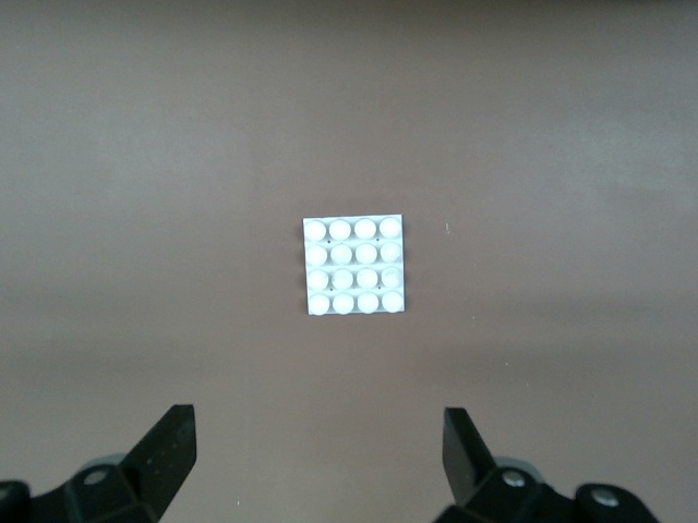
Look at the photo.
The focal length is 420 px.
In the real scene, point (576, 190) and point (633, 318) are separated by 0.191 m, point to point.
The 3D distance between point (244, 467) and point (622, 117) comes to 0.689 m.
The depth at point (633, 318) is 0.560 m.
